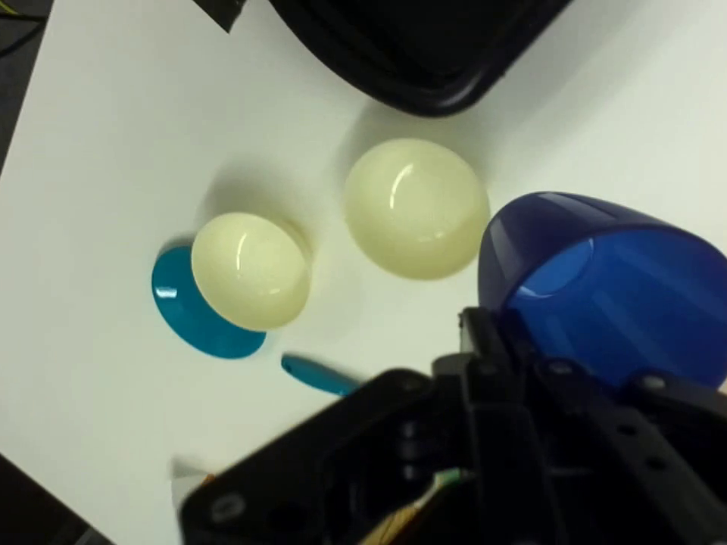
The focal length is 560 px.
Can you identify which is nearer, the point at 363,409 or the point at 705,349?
the point at 363,409

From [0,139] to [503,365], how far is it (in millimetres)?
1913

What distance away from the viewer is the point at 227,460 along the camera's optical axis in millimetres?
532

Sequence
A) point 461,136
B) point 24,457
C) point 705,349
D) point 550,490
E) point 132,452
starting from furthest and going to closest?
1. point 24,457
2. point 132,452
3. point 461,136
4. point 705,349
5. point 550,490

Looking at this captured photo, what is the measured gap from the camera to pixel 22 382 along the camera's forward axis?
0.589 metres

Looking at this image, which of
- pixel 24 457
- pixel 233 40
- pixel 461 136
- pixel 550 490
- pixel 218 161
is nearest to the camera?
pixel 550 490

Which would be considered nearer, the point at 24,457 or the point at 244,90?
the point at 244,90

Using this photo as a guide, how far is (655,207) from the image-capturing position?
0.290 metres

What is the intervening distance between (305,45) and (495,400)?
23.7cm

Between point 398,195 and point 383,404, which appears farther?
point 398,195

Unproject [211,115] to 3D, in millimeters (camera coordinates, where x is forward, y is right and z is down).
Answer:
(357, -96, -100)

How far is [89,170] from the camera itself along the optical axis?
1.361 ft

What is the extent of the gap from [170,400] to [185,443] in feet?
0.177

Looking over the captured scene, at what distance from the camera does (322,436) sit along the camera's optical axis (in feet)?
0.339

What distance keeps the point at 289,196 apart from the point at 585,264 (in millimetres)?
201

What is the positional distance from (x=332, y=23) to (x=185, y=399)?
0.361 metres

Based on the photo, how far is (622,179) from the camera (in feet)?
0.947

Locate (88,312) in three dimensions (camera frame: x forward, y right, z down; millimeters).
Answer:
(496, -239, 35)

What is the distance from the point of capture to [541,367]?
0.422 feet

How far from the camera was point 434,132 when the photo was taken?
311mm

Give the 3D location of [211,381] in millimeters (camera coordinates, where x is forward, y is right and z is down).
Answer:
(483, -130, 93)

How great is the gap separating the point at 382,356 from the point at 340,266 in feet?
0.251

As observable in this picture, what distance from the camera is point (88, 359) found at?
53.0 cm
